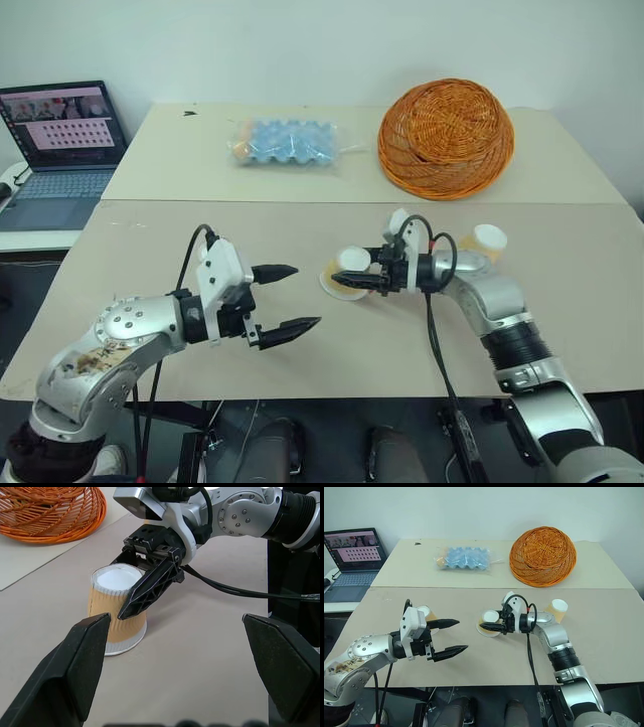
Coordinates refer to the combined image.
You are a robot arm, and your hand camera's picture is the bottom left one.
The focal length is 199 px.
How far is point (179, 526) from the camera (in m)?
0.203
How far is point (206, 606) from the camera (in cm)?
29.4
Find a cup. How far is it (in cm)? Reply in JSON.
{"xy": [118, 609], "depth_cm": 18.7}
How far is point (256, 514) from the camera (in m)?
0.228
